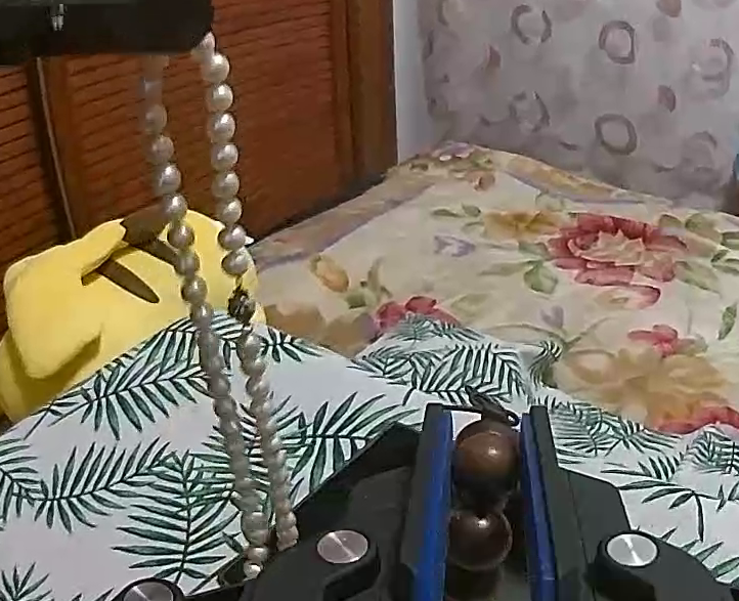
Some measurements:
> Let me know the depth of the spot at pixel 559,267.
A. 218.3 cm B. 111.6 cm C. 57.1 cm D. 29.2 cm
B
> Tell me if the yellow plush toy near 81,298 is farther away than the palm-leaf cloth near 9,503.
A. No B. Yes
B
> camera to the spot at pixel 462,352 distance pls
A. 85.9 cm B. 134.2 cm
A
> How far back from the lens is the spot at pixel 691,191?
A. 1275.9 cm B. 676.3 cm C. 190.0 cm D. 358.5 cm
C
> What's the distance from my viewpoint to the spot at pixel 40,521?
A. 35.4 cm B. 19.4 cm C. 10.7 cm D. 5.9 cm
A
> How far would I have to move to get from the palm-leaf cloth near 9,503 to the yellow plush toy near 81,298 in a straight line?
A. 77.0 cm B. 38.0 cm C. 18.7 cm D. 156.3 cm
B
